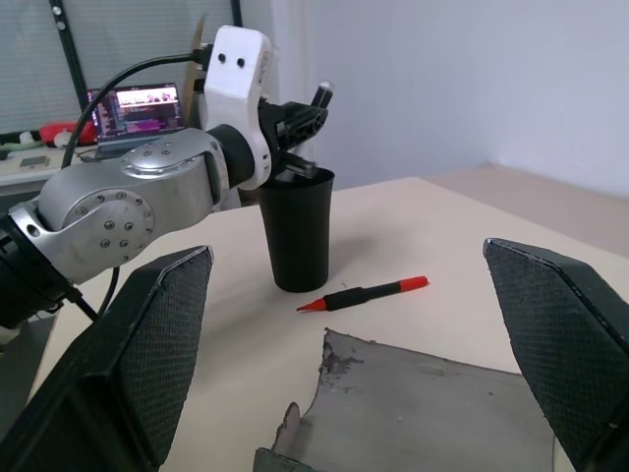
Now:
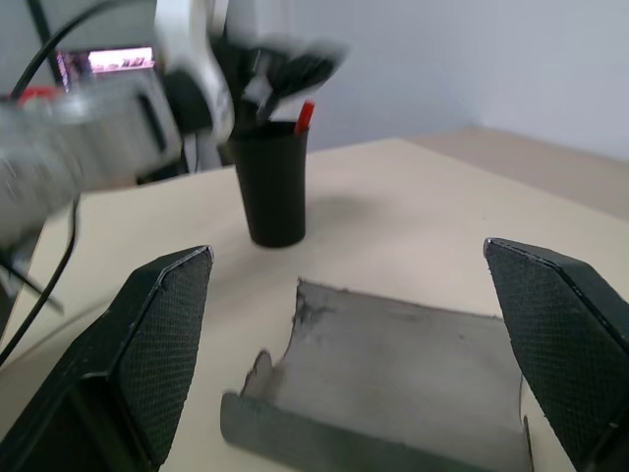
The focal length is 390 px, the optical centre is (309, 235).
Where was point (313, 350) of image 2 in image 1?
[340, 402]
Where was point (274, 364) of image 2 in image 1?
[302, 415]
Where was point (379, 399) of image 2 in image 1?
[409, 457]
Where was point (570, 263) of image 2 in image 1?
on the gripper
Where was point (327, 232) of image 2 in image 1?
[350, 276]
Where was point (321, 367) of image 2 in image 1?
[349, 420]
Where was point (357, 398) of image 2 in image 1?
[386, 455]
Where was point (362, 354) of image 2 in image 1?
[389, 408]
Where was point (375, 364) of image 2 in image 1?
[403, 418]
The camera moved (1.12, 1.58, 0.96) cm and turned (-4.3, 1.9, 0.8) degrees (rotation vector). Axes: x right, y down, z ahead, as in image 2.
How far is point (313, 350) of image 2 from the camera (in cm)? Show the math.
In image 1: (340, 402)
Lens distortion: small
Corrected for the turn = (340, 402) rotated by (4.3, -1.9, -0.8) degrees = (328, 368)
Parallax in y = 368 - 350 = 18 px
Pixels from centre = 368 - 235 = 133 px
Depth = (focal length × move down - pixels from centre × move ahead) / parallax = (390 × 1.58 - 133 × 0.96) / 18 = (616.2 - 127.68) / 18 = 488.52 / 18 = 27.1 cm
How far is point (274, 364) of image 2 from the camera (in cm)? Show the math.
In image 1: (302, 415)
Lens distortion: small
Corrected for the turn = (302, 415) rotated by (4.3, -1.9, -0.8) degrees = (292, 381)
Parallax in x = 292 - 274 = 18 px
Pixels from centre = 292 - 309 = -17 px
Depth = (focal length × move right - pixels from centre × move ahead) / parallax = (390 × 1.12 - (-17) × 0.96) / 18 = (436.8 - (-16.32)) / 18 = 453.12 / 18 = 25.2 cm
